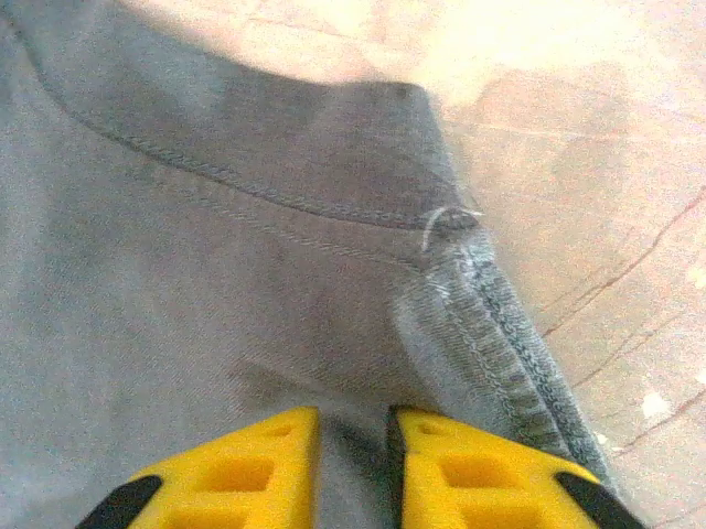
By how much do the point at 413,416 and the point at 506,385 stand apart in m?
0.02

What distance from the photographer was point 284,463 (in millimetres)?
68

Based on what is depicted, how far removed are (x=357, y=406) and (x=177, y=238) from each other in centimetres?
5.7

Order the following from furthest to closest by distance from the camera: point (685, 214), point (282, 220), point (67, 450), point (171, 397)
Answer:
point (67, 450), point (171, 397), point (282, 220), point (685, 214)

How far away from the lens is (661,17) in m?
0.07

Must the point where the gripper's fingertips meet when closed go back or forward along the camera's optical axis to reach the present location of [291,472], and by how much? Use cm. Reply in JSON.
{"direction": "back", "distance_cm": 2.7}

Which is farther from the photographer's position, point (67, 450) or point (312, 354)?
point (67, 450)

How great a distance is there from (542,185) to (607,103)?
0.02 metres

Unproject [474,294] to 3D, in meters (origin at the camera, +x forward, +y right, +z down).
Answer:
(0.080, 0.023, 0.005)

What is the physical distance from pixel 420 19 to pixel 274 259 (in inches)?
2.14

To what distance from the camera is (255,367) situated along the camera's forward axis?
0.333 ft

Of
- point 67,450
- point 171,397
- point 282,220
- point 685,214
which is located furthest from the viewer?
point 67,450

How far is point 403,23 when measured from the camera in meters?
0.08

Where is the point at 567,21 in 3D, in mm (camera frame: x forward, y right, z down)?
(69, 36, -40)

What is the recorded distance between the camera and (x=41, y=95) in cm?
10.6

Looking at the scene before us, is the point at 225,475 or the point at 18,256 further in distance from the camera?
the point at 18,256

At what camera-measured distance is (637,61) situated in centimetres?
6.8

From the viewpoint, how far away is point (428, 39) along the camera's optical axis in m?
0.08

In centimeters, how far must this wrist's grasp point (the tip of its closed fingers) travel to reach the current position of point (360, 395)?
0.7

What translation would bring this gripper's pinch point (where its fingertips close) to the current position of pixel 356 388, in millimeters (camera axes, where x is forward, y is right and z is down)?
(0, 0, -9)

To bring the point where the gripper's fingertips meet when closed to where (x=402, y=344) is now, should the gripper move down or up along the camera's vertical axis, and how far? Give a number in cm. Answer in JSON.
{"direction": "up", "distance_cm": 1.9}

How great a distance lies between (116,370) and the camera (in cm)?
12.0

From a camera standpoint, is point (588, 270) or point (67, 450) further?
point (67, 450)

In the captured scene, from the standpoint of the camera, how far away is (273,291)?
0.315 ft

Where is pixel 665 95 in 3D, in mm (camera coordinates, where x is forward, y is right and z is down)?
(68, 50, -27)
